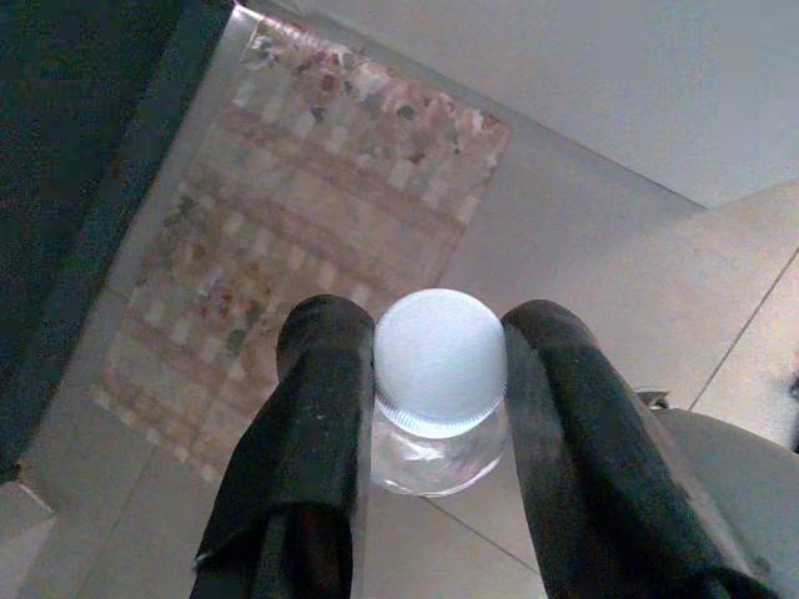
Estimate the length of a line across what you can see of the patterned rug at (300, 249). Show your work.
True size ≈ 64.5 cm
Endpoints: (198, 469), (386, 68)
Size in pixels = √((386 − 198)² + (469 − 68)²) = 443 px
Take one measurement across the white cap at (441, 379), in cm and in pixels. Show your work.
True size ≈ 2.9 cm
Endpoints: (434, 290), (446, 437)
Size in pixels = √((446 − 434)² + (437 − 290)²) = 147 px
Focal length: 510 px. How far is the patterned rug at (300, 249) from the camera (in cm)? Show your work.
Depth = focal length × true size ÷ size in pixels = 510 × 64.5 ÷ 443 = 74.3 cm
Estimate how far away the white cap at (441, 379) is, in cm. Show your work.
Depth = focal length × true size ÷ size in pixels = 510 × 2.9 ÷ 147 = 10.1 cm
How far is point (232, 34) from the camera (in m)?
0.72
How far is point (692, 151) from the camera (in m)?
0.51
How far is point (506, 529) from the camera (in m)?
0.66
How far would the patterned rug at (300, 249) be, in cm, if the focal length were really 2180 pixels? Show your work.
Depth = focal length × true size ÷ size in pixels = 2180 × 64.5 ÷ 443 = 317.4 cm
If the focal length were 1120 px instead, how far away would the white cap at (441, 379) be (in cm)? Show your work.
Depth = focal length × true size ÷ size in pixels = 1120 × 2.9 ÷ 147 = 22.1 cm
